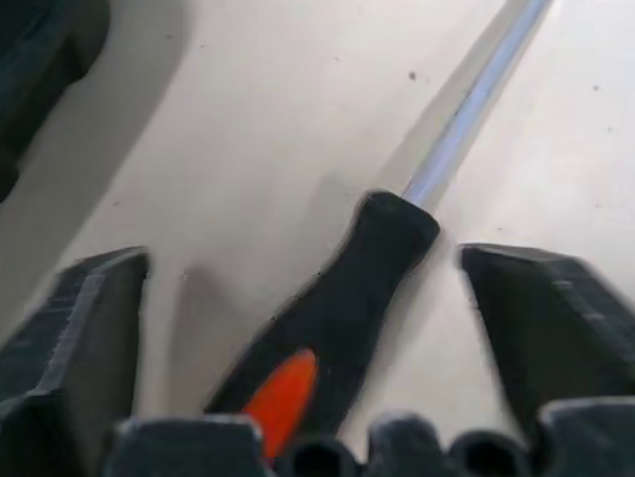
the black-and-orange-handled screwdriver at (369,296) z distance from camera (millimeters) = 117
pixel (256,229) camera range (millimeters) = 123
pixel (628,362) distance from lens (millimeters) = 65
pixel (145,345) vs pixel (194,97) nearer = pixel (145,345)
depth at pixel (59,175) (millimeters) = 121
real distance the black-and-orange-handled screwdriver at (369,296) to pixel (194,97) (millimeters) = 63
